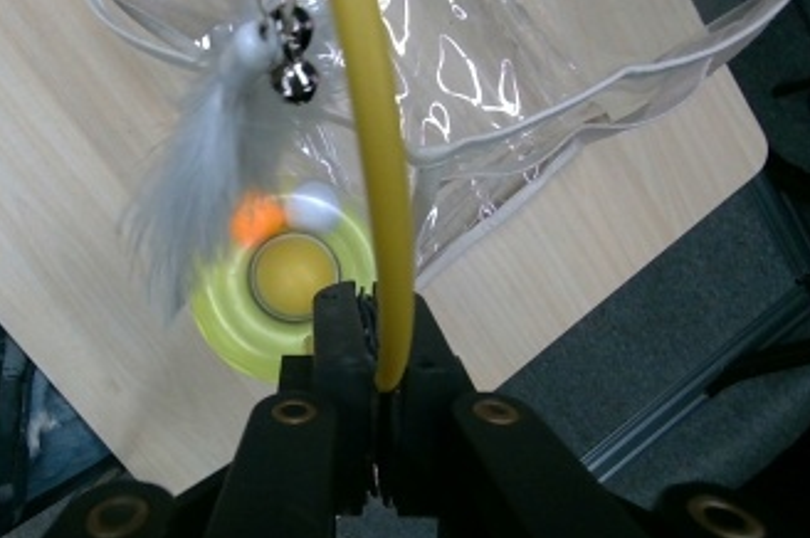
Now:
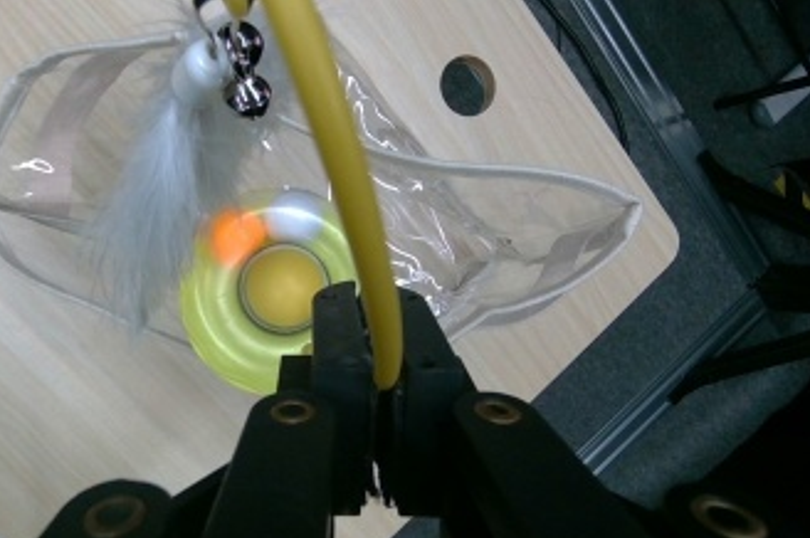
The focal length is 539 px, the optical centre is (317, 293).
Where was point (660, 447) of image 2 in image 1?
[693, 442]
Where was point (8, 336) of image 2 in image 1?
[79, 164]
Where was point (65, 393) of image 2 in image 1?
[130, 231]
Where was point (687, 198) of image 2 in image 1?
hidden
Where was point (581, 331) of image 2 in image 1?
[659, 233]
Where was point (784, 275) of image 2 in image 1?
out of view
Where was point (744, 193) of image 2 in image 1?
[800, 182]
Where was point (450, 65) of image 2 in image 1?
out of view
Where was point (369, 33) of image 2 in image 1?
out of view
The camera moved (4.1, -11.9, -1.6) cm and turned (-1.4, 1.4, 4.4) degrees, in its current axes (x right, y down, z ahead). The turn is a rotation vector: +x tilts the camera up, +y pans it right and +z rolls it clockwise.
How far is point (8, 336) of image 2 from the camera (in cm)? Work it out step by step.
In image 1: (79, 164)
Lens distortion: small
With the camera's turn undone = (79, 164) rotated by (1.4, -1.4, -4.4) degrees = (52, 168)
Parallax in y = 168 − 336 = -168 px
Pixels from centre = 168 − 293 = -125 px
Depth = (focal length × move down − pixels from centre × move ahead) ÷ parallax = (539 × (-11.9) − (-125) × (-1.6)) ÷ (-168) = (-6414.1 − 200) ÷ (-168) = -6614.1 ÷ (-168) = 39.4 cm
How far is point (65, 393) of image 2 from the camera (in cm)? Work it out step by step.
In image 1: (130, 231)
Lens distortion: small
With the camera's turn undone = (130, 231) rotated by (1.4, -1.4, -4.4) degrees = (110, 232)
Parallax in y = 232 − 393 = -161 px
Pixels from centre = 232 − 293 = -61 px
Depth = (focal length × move down − pixels from centre × move ahead) ÷ parallax = (539 × (-11.9) − (-61) × (-1.6)) ÷ (-161) = (-6414.1 − 97.6) ÷ (-161) = -6511.7 ÷ (-161) = 40.4 cm
